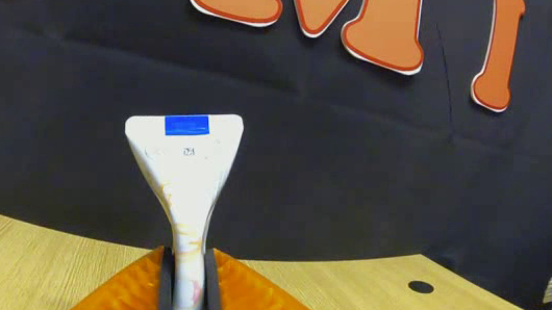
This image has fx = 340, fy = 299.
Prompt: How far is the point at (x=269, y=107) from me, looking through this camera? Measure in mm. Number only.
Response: 461

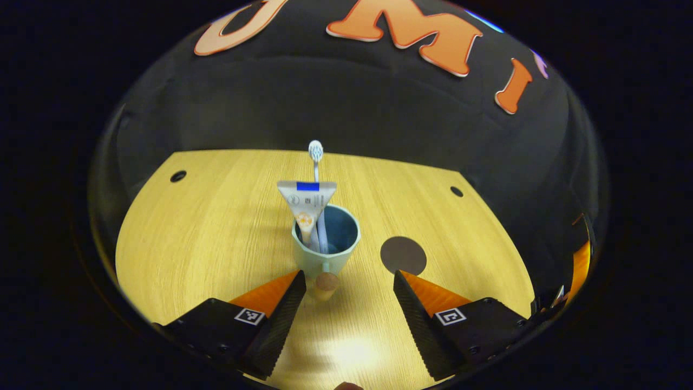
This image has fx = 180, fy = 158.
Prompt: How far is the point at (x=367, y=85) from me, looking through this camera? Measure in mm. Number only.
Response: 344

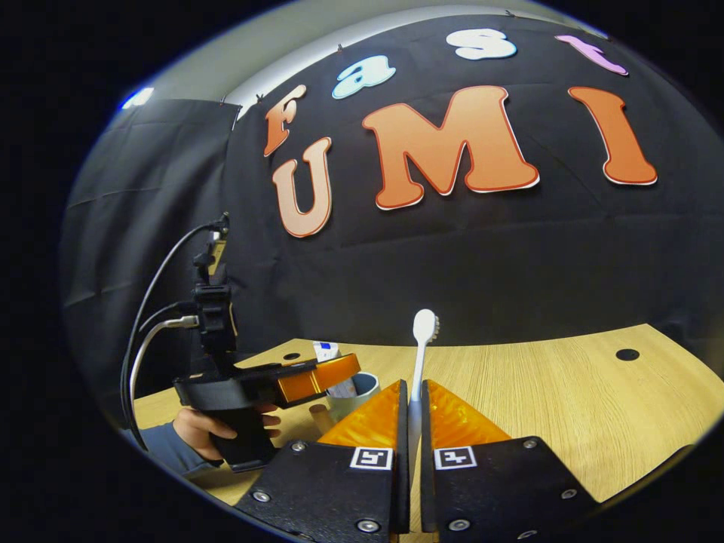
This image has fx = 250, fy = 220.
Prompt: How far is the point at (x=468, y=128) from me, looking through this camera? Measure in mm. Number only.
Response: 402

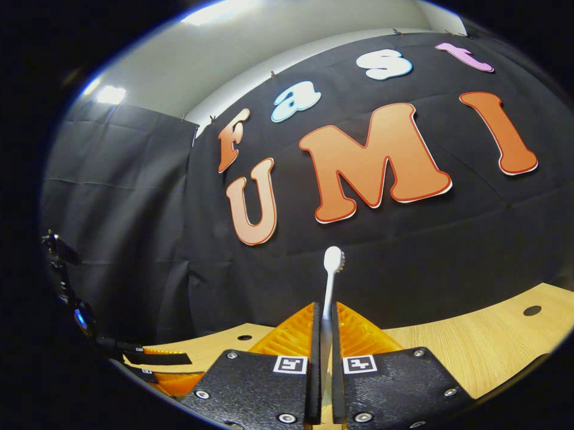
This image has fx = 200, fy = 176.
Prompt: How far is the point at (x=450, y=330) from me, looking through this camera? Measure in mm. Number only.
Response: 268

